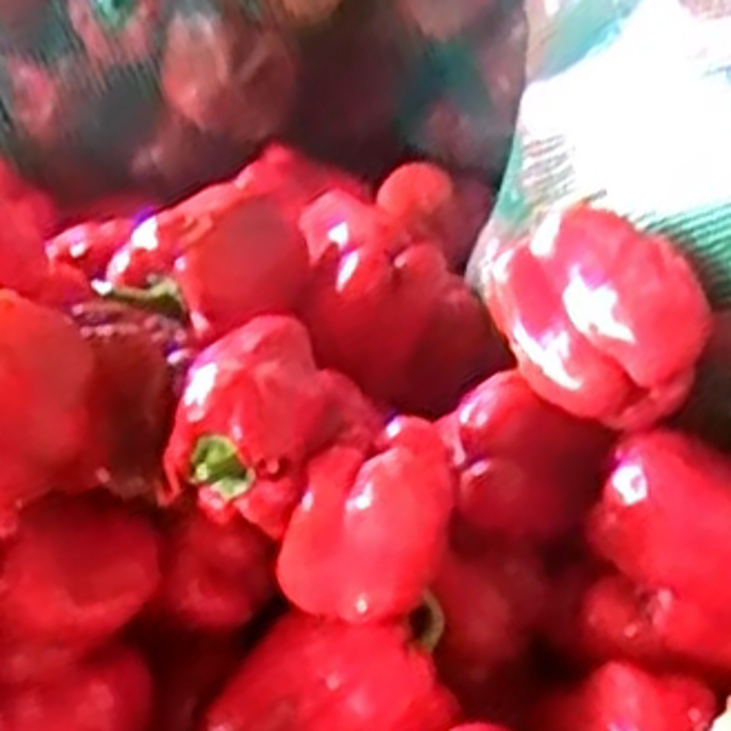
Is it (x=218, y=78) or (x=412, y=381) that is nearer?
(x=412, y=381)

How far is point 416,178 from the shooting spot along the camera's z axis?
1.175 metres

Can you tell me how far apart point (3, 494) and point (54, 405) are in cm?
5.3

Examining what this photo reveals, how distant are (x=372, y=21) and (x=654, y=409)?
50.8 centimetres

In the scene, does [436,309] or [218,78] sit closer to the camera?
[436,309]

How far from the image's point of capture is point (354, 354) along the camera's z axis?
895 millimetres

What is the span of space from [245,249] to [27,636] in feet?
0.916

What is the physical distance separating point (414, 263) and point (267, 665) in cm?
25.9

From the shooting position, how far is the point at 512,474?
0.777 meters

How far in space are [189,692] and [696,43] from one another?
43.1 cm

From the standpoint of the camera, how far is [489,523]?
30.92 inches

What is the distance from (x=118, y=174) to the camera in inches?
46.24

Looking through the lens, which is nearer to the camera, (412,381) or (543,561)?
(543,561)

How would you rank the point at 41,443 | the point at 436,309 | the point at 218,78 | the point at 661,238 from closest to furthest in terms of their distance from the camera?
1. the point at 41,443
2. the point at 661,238
3. the point at 436,309
4. the point at 218,78

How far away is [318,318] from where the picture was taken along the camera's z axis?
2.855 ft

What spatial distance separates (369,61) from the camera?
118.7cm

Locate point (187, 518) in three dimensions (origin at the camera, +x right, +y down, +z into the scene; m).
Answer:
(-0.084, 0.072, 0.729)

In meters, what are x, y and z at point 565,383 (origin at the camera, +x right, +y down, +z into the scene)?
(0.095, 0.009, 0.760)

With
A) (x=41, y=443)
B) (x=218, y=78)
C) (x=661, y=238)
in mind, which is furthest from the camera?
(x=218, y=78)

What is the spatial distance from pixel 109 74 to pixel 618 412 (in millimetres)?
551

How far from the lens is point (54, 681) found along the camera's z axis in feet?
2.379

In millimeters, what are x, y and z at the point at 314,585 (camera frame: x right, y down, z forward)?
(-24, 104, 734)

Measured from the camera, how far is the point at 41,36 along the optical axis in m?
1.134
